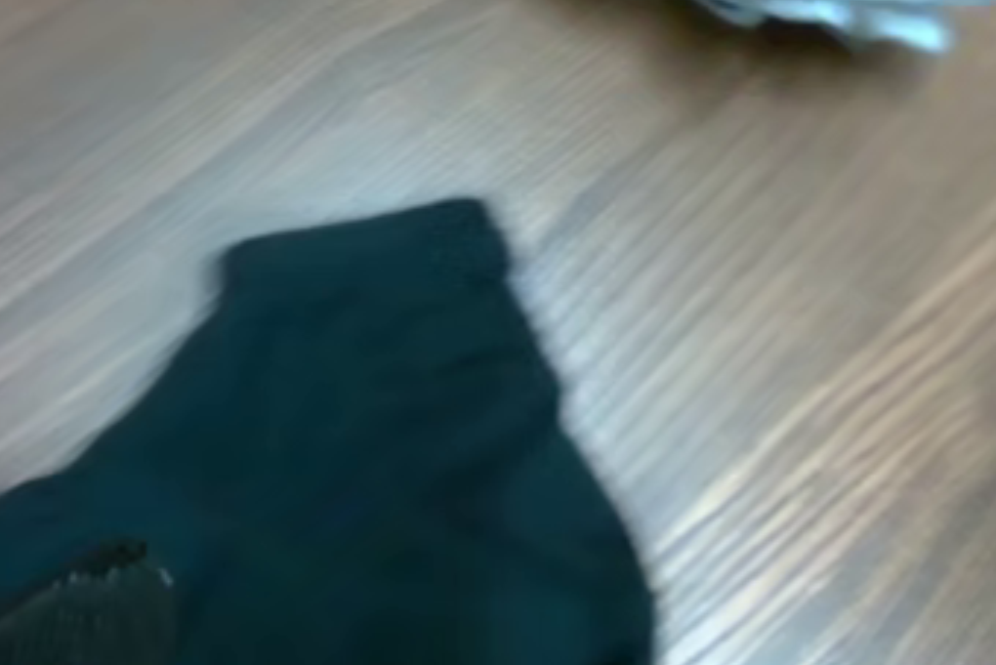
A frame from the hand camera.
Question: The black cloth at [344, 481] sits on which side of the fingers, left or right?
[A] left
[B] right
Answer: A

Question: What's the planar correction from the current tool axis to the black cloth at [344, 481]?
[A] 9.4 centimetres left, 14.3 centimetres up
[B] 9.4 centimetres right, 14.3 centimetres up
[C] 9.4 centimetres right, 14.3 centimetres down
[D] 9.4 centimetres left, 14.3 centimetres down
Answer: D

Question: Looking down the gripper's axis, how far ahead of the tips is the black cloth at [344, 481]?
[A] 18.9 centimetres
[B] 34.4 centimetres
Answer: A

